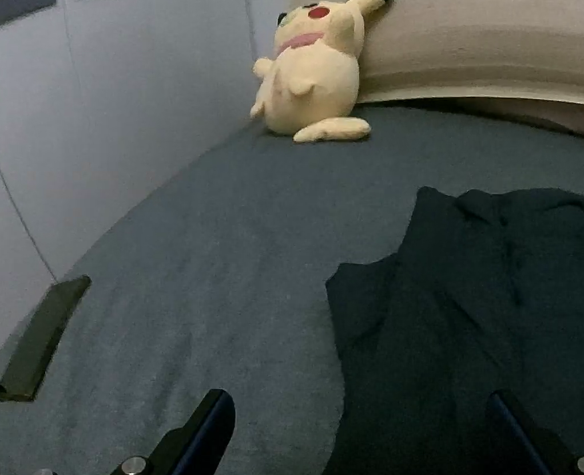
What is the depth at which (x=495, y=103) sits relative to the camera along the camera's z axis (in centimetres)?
57.9

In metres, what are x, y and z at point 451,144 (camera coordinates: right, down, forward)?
(0.228, -0.146, 0.470)

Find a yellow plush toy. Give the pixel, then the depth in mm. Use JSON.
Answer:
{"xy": [311, 71], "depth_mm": 517}

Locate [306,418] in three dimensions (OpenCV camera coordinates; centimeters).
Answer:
(0.6, 9.6, 17.0)

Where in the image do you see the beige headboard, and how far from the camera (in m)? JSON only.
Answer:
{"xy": [516, 31], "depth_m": 0.472}

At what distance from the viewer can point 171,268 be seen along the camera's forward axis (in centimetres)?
31.1

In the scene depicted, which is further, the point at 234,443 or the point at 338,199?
the point at 338,199

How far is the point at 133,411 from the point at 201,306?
96mm

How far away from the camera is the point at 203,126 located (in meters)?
1.66

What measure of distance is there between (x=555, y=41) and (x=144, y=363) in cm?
76.8

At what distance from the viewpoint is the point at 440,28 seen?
0.54 meters

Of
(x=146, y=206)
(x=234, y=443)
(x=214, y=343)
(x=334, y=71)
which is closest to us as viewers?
(x=234, y=443)

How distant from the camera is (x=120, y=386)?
0.680 ft

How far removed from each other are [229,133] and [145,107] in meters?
0.61

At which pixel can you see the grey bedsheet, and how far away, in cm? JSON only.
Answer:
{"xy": [219, 261], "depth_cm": 30.5}

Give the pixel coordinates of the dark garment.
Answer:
(516,363)

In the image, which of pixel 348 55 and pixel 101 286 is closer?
pixel 101 286

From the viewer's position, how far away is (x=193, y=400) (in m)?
0.19

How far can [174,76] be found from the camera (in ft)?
4.62

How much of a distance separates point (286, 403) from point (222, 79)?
182.8 cm

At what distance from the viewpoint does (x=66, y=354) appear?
242 mm
